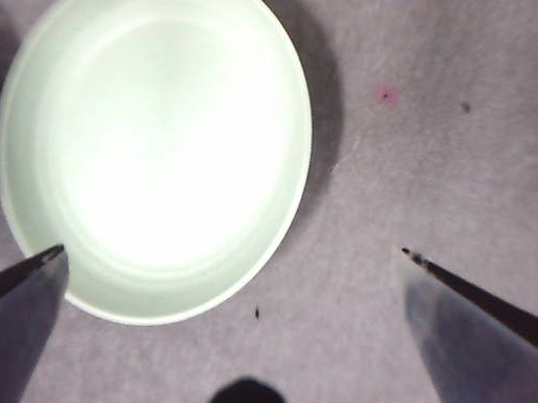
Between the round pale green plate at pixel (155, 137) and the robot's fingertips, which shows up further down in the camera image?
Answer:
the robot's fingertips
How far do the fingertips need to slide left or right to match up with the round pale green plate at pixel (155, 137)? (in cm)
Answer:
5.2 to the left
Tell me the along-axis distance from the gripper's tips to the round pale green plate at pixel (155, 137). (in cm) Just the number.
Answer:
16.8
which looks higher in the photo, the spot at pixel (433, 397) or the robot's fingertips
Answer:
the robot's fingertips
